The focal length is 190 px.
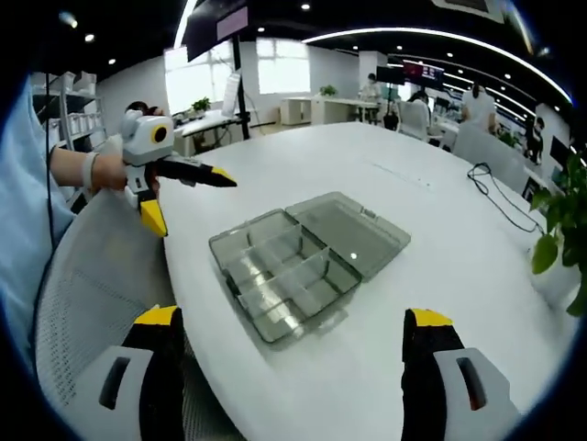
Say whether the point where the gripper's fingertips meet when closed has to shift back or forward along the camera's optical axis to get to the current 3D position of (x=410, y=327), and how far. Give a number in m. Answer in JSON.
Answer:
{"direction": "back", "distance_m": 0.046}

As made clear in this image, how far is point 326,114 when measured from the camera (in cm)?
342.2

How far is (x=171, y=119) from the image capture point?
20.7 cm

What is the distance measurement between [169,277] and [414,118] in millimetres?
2284

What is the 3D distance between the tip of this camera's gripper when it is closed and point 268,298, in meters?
0.078

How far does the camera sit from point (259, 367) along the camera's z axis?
0.155 metres

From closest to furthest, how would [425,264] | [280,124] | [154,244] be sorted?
[425,264] → [154,244] → [280,124]

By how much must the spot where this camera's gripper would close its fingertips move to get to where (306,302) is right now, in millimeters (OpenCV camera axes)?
(11, 30, 88)

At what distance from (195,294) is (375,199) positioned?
0.367 meters

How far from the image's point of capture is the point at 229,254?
0.857ft

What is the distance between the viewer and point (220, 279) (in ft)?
0.799

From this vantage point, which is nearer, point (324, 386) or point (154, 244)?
point (324, 386)

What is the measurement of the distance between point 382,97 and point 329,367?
14.181 ft

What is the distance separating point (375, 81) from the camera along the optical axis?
2996 mm

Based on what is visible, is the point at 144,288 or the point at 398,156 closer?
the point at 144,288

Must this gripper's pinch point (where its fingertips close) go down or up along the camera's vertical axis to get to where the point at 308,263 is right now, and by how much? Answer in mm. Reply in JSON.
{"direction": "up", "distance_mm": 21}

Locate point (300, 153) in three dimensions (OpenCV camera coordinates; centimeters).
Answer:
(2.0, -23.0, 60.5)

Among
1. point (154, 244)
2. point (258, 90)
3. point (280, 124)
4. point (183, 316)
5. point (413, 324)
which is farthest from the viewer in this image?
point (280, 124)

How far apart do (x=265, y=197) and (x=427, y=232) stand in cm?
32.8

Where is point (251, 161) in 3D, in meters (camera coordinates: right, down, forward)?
(-0.133, -0.197, 0.576)

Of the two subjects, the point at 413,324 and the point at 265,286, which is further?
the point at 265,286

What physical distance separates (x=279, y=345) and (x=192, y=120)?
299.1 centimetres

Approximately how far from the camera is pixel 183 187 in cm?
47.3

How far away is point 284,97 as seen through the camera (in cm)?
436.7

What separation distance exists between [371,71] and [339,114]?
2.397 metres

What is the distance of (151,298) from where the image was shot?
0.211 metres

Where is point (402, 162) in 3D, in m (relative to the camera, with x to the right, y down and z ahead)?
(0.361, -0.208, 0.553)
